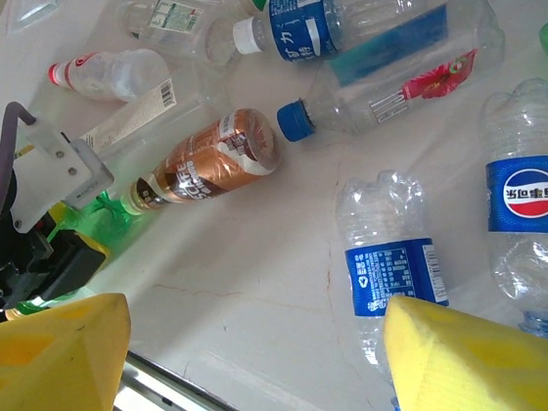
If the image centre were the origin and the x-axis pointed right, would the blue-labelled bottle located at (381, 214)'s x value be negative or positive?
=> Positive.
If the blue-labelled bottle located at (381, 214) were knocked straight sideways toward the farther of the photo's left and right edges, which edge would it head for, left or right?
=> Left.
